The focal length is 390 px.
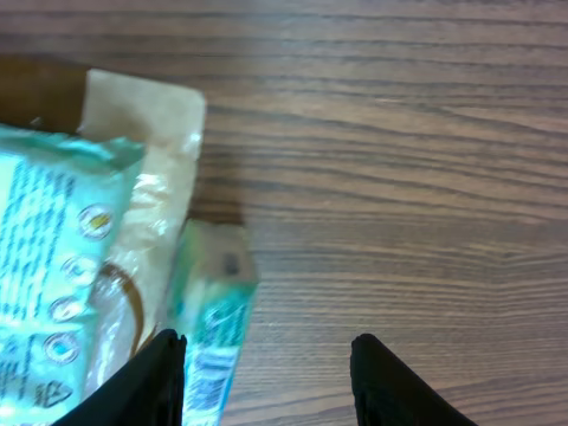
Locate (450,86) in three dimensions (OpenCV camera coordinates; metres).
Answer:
(0.073, -0.056, 0.170)

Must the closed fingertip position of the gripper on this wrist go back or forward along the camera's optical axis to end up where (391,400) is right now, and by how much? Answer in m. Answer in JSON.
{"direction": "back", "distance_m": 0.027}

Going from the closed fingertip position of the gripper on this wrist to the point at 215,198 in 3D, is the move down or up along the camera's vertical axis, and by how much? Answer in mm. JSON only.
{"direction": "up", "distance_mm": 41}

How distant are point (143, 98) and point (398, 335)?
18.0 cm

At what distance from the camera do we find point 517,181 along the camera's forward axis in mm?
194

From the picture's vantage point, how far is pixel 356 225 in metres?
0.188

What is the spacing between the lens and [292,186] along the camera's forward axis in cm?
17.5

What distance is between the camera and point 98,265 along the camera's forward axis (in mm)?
140

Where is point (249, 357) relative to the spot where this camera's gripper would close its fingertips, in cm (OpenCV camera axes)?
(-1.7, 4.4, 11.3)

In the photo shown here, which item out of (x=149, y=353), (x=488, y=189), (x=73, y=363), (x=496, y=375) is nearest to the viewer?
(x=149, y=353)

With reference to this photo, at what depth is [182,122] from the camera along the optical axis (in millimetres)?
155

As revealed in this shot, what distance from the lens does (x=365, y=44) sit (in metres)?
0.157

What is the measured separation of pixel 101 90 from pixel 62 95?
0.014 m

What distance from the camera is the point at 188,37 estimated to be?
14.5cm

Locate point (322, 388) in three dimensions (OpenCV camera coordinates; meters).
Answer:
(0.022, 0.103, 0.225)

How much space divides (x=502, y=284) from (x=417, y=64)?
0.135 m

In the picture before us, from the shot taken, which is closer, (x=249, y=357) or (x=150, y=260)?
(x=150, y=260)

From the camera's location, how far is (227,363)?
14.0cm

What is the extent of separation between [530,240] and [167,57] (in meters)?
0.204

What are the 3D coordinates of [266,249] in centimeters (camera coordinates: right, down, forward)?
(-0.8, 1.7, 18.5)

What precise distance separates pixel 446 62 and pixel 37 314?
0.632 feet

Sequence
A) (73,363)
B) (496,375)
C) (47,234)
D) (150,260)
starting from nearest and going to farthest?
(47,234) → (73,363) → (150,260) → (496,375)

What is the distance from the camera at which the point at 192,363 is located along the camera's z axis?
0.136m

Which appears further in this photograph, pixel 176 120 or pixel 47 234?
pixel 176 120

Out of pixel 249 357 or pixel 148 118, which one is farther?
pixel 249 357

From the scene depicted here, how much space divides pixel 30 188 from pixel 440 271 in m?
0.191

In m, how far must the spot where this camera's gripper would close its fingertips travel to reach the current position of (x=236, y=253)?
0.058
